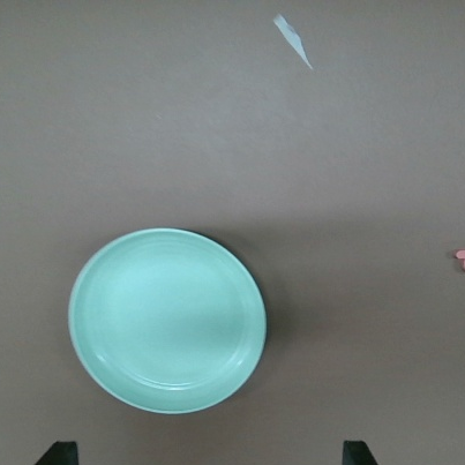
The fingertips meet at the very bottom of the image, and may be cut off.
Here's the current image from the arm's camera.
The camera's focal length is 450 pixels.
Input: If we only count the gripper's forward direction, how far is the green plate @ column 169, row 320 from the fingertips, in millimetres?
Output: 311 mm.
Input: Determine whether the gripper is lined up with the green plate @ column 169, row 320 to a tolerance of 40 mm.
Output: No.
